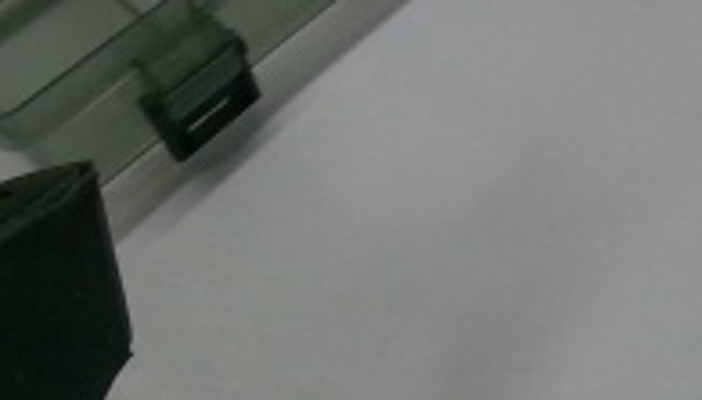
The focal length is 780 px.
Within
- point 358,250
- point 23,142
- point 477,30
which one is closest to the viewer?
point 23,142

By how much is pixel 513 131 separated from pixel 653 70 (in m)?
0.044

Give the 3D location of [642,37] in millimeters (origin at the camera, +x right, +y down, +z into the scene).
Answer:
(80, -45, 208)

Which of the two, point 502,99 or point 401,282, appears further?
point 502,99

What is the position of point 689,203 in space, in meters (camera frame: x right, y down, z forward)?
(0.084, 0.001, 0.185)

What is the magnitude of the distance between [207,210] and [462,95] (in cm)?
7.0

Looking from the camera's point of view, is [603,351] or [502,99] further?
[502,99]

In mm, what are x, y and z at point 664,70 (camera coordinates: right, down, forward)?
(84, -35, 203)

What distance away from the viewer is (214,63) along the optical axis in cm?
18.0

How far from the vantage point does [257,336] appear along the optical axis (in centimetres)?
17.8

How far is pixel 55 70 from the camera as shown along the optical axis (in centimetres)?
21.5

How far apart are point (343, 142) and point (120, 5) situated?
0.243 ft

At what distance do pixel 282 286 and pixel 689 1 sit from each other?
0.137m

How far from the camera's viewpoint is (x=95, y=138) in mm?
180

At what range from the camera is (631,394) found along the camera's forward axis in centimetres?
16.5

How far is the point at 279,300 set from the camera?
182 mm

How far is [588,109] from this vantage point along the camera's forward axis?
198 mm

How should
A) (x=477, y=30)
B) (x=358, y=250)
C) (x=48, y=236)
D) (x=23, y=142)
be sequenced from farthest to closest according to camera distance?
(x=477, y=30) → (x=358, y=250) → (x=23, y=142) → (x=48, y=236)

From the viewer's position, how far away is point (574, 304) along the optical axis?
6.90 inches

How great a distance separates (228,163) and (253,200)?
1.2cm

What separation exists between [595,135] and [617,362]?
2.35 inches

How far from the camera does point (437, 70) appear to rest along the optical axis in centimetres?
20.7

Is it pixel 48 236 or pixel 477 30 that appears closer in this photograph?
pixel 48 236
